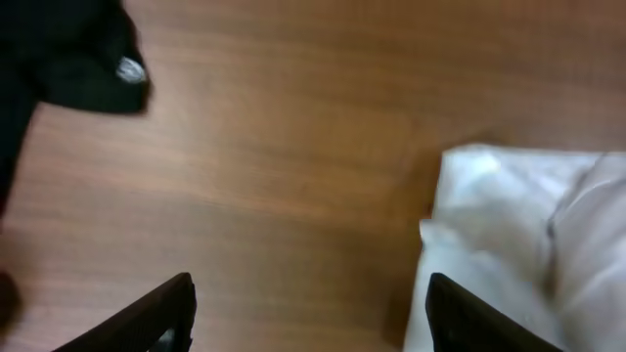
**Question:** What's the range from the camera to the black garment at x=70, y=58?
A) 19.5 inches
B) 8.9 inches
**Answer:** B

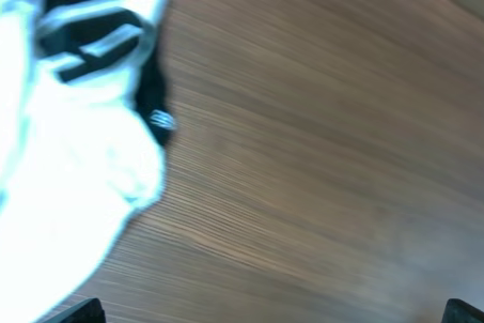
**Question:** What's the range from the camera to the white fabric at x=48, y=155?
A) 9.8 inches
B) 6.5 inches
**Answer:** A

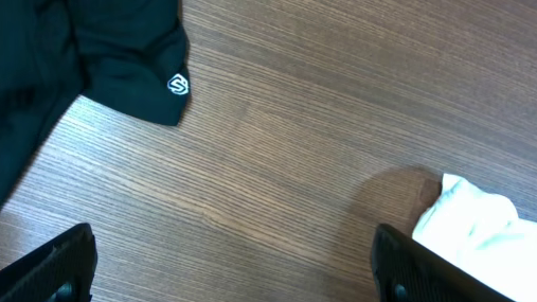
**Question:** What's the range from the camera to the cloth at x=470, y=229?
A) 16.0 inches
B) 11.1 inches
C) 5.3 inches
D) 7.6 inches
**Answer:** B

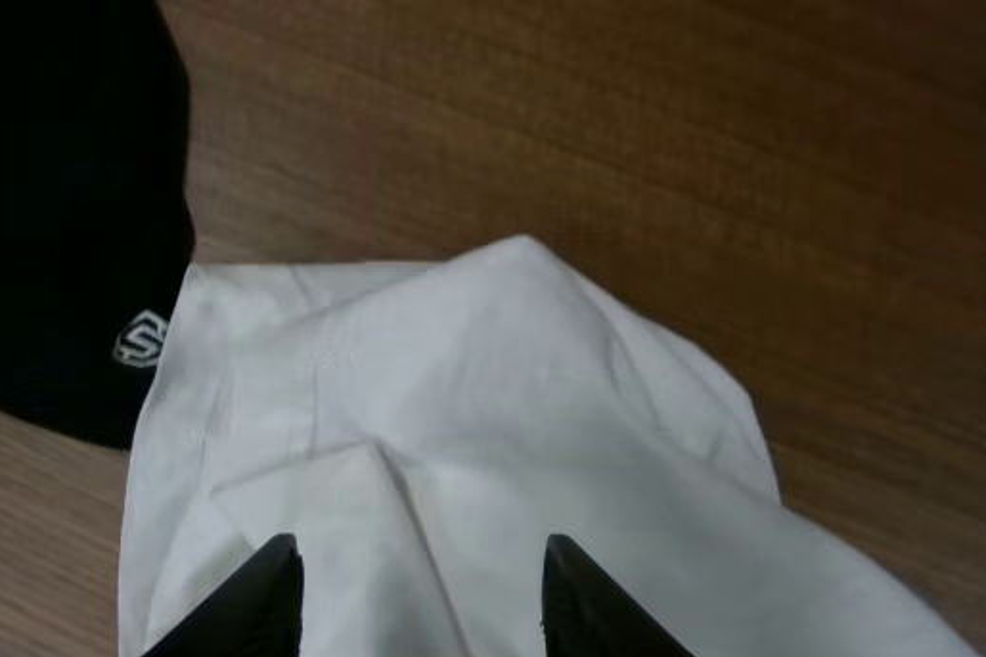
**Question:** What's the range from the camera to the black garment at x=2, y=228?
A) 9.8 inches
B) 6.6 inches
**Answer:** B

